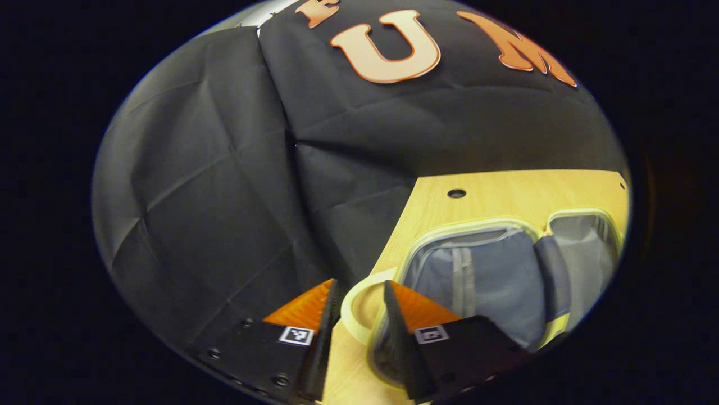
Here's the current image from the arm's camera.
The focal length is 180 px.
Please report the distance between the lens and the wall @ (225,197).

about 43.3 cm

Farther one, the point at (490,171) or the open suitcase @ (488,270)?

the point at (490,171)

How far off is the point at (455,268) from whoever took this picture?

about 23.5 cm

